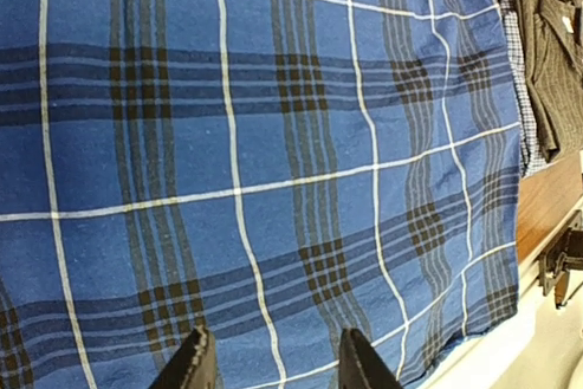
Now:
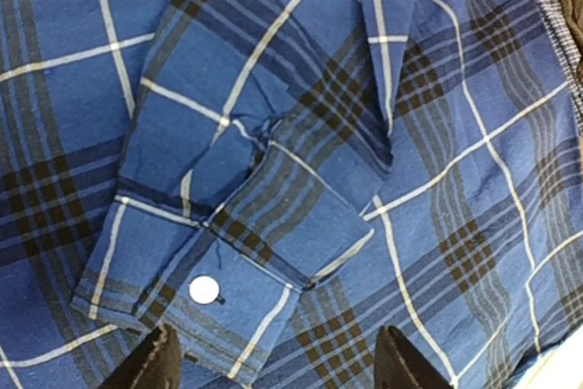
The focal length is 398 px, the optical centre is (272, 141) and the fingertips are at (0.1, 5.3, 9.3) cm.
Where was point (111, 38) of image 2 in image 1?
out of view
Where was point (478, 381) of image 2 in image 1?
[420, 337]
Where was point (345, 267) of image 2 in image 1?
[342, 203]
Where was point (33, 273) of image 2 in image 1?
[114, 134]
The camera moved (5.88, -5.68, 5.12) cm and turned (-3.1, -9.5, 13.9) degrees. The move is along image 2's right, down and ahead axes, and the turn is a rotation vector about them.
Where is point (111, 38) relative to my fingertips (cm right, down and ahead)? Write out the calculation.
Same point in image 1: out of view, so can't triangulate
Depth by eye: about 18.0 cm
Right of the camera: about -7.9 cm
Down from the camera: about -5.0 cm
Offset = (right, down, depth) - fingertips = (-7.9, -5.0, 18.0) - (0.1, 5.3, 9.3) = (-8.0, -10.3, 8.7) cm
Is that point where the fingertips would close? no
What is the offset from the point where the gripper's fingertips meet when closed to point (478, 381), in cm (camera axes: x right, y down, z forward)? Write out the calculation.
Same point in image 1: (420, 337)
Lens distortion: too large to triangulate
Depth by eye: about 21.5 cm
Right of the camera: about 14.2 cm
Down from the camera: about 16.5 cm
Offset = (right, down, depth) - fingertips = (14.2, 16.5, 21.5) - (0.1, 5.3, 9.3) = (14.1, 11.2, 12.2) cm
Is that point where the fingertips would close? no
